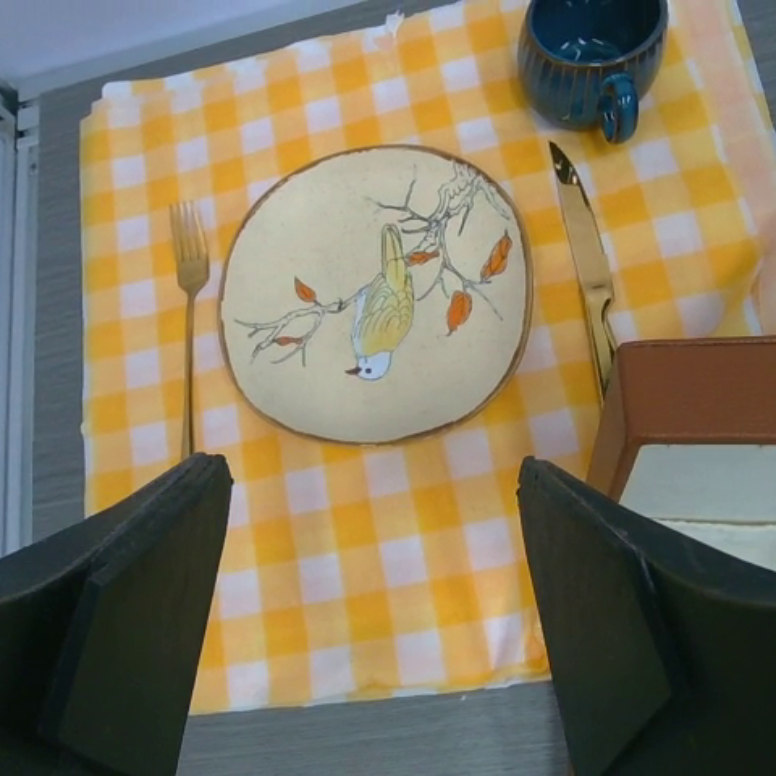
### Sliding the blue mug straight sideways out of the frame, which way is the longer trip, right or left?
left

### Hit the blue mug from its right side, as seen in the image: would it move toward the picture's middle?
yes

